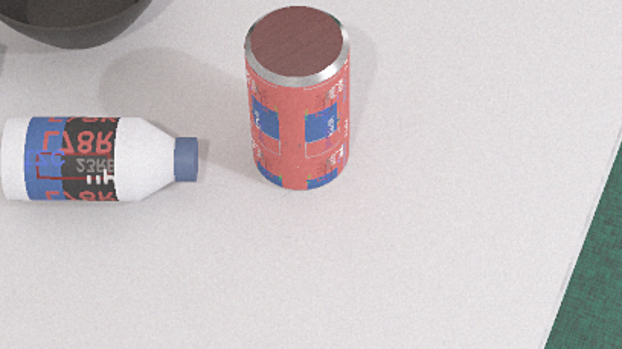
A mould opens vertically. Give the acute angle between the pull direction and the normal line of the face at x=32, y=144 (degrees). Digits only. 15
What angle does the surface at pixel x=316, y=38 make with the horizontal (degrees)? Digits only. 0
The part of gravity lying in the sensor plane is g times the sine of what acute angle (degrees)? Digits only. 35
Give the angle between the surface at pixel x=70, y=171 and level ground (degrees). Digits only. 53
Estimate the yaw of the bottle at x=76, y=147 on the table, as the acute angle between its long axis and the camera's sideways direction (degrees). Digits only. 1
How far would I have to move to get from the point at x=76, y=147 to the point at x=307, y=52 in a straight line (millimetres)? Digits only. 166
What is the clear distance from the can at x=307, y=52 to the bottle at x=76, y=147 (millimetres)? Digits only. 36
